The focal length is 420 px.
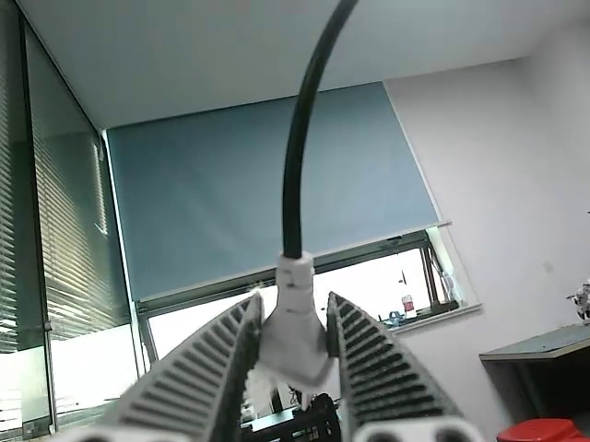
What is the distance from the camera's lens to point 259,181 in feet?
6.186

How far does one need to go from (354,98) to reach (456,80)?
1.880 feet

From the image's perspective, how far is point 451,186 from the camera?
6.598 ft

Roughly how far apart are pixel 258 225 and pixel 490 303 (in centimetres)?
109.2

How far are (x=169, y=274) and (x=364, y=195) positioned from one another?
3.066 feet

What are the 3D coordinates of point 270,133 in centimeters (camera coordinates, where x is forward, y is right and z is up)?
(195.8, -7.0, 38.8)

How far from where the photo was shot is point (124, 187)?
5.991ft

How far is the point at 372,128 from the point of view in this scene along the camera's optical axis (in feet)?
6.672

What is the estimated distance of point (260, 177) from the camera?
1892 millimetres

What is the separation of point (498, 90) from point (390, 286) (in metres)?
1.178

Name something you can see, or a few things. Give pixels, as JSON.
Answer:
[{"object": "white two-prong plug", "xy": [292, 333]}]

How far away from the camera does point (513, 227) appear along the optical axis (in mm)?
1981

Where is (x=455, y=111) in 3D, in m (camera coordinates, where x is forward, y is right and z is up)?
(2.129, 0.864, 0.527)

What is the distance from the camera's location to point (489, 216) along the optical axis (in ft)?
6.517

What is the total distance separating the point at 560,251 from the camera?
77.49 inches
